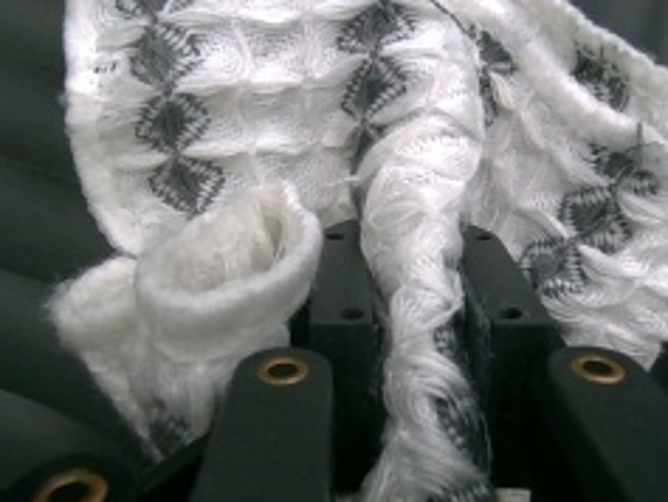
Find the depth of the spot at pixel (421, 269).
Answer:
9 centimeters
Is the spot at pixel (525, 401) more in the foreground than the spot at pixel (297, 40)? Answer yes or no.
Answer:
yes
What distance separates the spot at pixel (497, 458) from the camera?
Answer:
8 centimeters
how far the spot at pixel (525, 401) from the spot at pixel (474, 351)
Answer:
1 centimeter
